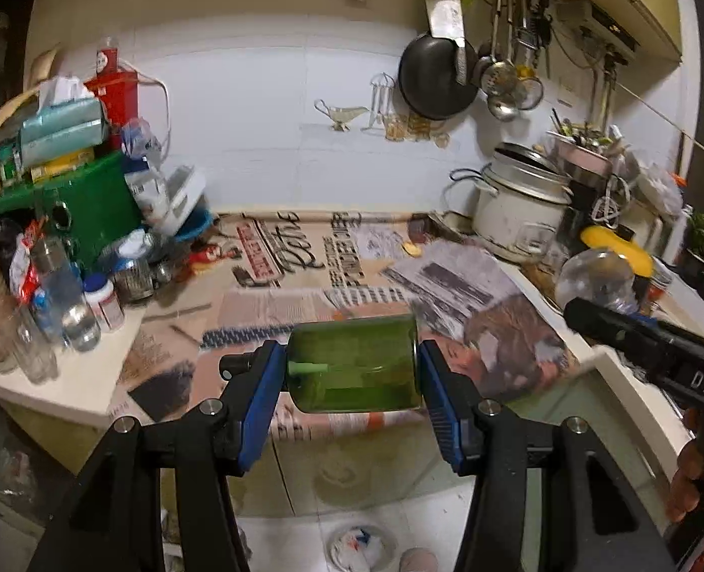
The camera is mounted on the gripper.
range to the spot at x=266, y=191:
0.729m
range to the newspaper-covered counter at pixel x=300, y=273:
0.608m
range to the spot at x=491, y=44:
0.518m
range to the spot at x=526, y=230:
0.656m
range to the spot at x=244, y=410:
0.078m
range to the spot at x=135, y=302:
0.468m
